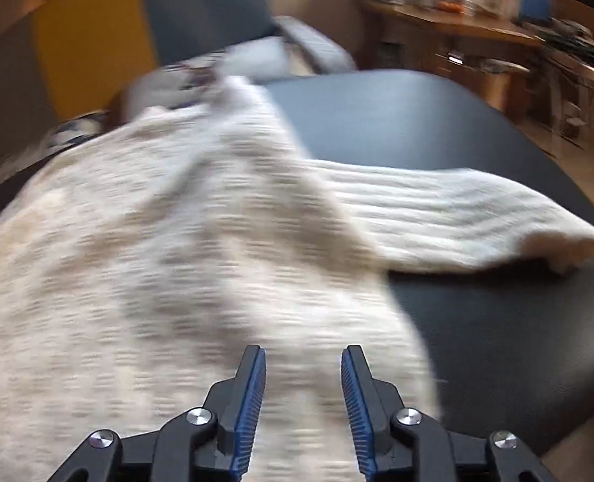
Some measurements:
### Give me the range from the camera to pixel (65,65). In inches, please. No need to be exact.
Pixel (65,65) sits about 28 inches away.

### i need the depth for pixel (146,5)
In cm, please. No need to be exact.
It's 68 centimetres away.

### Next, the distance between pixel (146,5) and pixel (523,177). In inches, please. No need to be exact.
Roughly 39 inches.

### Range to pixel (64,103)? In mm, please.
Approximately 780 millimetres.

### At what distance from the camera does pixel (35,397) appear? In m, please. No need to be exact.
Estimated at 0.16 metres.

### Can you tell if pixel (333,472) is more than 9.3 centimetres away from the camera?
yes

